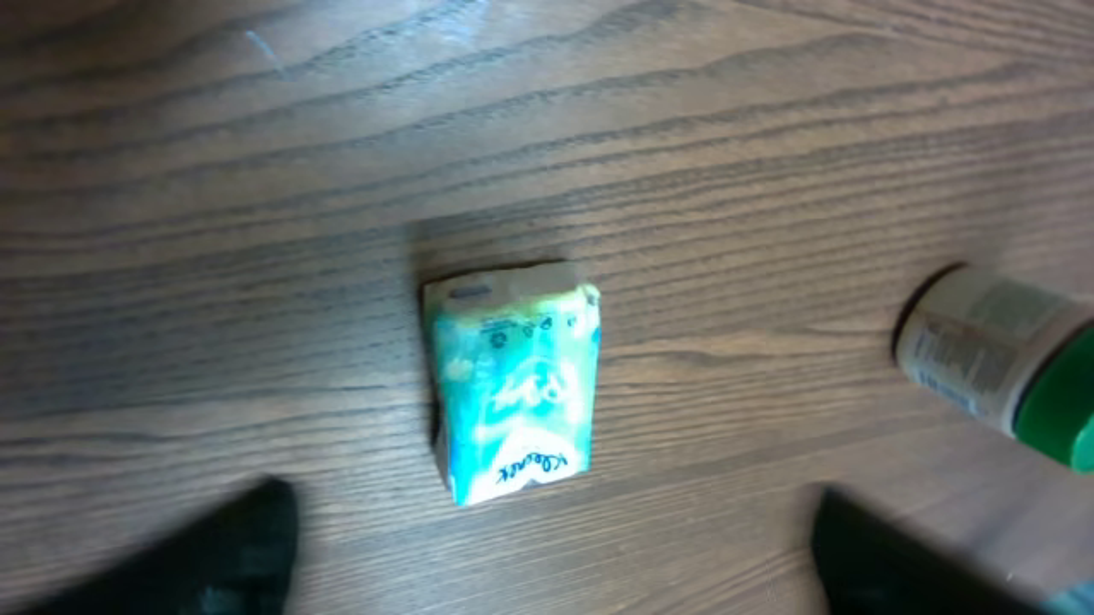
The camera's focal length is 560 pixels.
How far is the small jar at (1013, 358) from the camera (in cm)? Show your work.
Actual size ≈ 6.4 cm
Edge pixels: (982, 420), (1048, 293)
Apparent size = sqrt((1048 - 982)^2 + (420 - 293)^2) = 143 px
Distance from the camera = focal length * actual size / apparent size = 560 * 6.4 / 143 = 25.1 cm
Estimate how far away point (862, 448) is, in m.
0.327
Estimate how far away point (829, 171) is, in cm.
21.9
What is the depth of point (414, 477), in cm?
20.7
